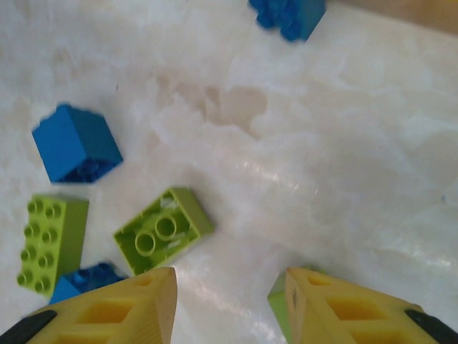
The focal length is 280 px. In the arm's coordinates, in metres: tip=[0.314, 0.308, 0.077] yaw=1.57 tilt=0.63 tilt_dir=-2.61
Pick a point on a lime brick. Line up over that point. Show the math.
Lime brick: at (163, 231)
Where the gripper would land: (271, 248)
Gap right in the image ~ -0.055 m
Gap up in the image ~ 0.009 m
Image right, in the arm's axes = (cos(yaw), sin(yaw)) = (cos(1.57), sin(1.57)) = (0.001, 1.000)
Image up, in the arm's axes = (-sin(yaw), cos(yaw)) = (-1.000, 0.001)
Move = gap right * image right + gap up * image up = -0.055 * (0.001, 1.000) + 0.009 * (-1.000, 0.001) = (-0.009, -0.055) m
Target = tip + move = (0.314, 0.308) + (-0.009, -0.055) = (0.305, 0.253) m
Distance to move = sqrt((-0.009)**2 + (-0.055)**2) = 0.056 m
Lined up before moving (within 0.02 m)? 0.056 >= 0.02, so no
